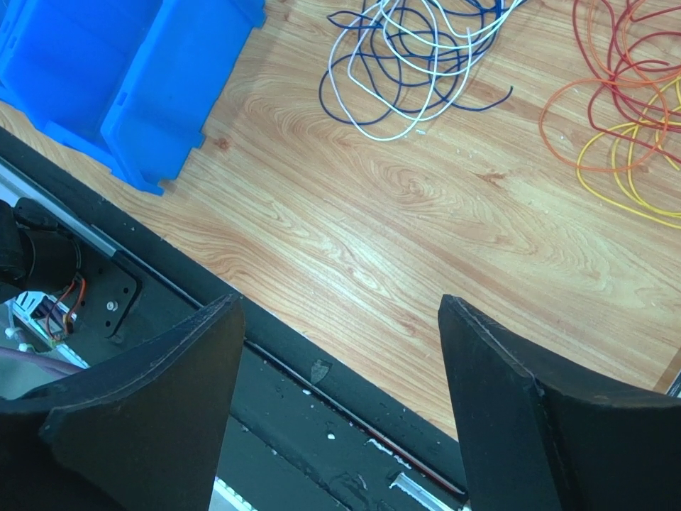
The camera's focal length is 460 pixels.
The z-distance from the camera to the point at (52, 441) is 2 inches.
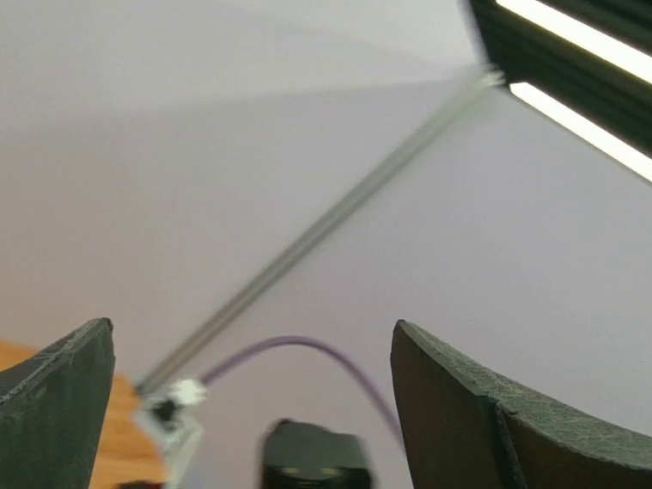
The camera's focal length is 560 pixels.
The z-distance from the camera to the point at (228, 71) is 32 inches.
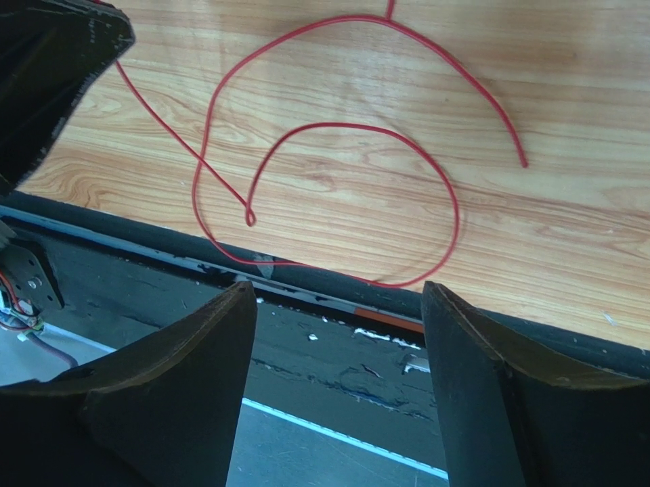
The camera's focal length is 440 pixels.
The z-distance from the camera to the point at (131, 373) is 3 inches.
